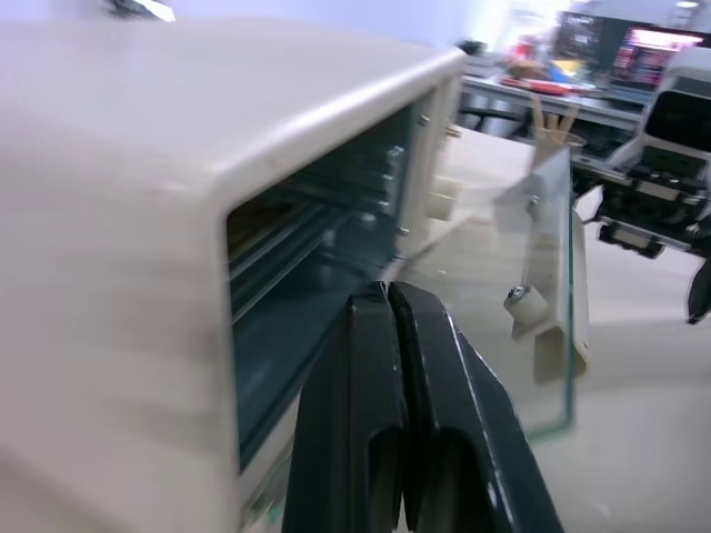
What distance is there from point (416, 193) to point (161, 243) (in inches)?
10.09

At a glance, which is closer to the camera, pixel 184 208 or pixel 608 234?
pixel 184 208

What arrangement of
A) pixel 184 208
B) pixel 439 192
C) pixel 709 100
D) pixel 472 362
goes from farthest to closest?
pixel 439 192 > pixel 709 100 > pixel 184 208 > pixel 472 362

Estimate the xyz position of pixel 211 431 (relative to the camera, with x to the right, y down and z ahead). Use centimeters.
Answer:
(-4.2, 4.8, 12.8)

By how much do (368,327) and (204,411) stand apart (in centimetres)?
7.5

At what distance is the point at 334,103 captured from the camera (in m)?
0.166

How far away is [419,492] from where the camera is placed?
0.207 feet

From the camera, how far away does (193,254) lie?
10.3 centimetres

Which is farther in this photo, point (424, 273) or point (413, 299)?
point (424, 273)

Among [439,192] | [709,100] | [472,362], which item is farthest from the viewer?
[439,192]

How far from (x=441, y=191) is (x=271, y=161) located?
0.245m

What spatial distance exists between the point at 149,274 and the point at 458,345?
7.6 centimetres

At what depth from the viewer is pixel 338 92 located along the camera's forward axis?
178mm

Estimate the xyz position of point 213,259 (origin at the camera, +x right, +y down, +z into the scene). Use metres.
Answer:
(-0.034, -0.002, 0.106)

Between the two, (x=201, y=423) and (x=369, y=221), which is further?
(x=369, y=221)

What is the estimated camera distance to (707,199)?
0.795ft

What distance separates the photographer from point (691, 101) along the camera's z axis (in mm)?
223

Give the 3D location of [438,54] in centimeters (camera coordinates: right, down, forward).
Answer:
(5.5, -14.1, 28.8)

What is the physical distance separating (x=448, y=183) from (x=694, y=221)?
0.162m

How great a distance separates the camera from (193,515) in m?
0.146

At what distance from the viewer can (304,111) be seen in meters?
0.152

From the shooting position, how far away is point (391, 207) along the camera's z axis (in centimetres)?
34.6

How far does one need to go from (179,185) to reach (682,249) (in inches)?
10.99
